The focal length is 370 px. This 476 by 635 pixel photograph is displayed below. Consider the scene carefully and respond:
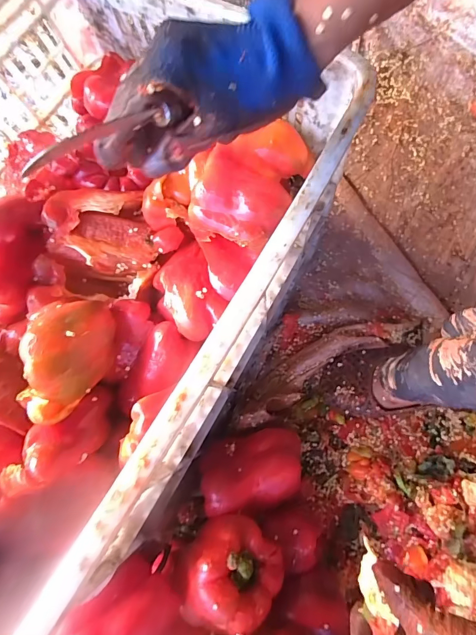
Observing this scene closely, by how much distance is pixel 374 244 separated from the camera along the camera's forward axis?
56.8 centimetres

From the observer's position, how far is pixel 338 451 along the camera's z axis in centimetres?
51.4

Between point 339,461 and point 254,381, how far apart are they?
0.513 ft

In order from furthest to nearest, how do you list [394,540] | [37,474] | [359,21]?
1. [394,540]
2. [37,474]
3. [359,21]

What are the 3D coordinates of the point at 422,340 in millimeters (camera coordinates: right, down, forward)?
(265, 31, 513)

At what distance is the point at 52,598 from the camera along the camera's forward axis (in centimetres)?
22.9

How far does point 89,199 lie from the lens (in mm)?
390

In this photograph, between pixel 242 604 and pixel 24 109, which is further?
pixel 24 109

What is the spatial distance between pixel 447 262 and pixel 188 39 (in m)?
0.505

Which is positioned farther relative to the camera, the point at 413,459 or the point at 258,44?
the point at 413,459

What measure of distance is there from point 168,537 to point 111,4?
0.615 m

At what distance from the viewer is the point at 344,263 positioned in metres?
0.571

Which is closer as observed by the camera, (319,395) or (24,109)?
(24,109)

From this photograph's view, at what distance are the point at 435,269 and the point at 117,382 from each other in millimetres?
476

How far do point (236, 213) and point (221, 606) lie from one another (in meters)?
0.358

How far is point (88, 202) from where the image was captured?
0.391m

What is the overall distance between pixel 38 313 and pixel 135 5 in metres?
0.312

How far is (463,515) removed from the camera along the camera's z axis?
1.451 feet

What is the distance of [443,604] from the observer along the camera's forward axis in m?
0.445

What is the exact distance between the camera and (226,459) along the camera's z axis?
0.460 metres

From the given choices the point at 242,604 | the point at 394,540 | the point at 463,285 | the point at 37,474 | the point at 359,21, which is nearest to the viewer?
the point at 359,21

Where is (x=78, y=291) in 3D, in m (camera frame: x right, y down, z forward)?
(-0.170, -0.031, 0.426)

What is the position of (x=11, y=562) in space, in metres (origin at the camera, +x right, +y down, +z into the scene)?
(-0.168, 0.183, 0.317)
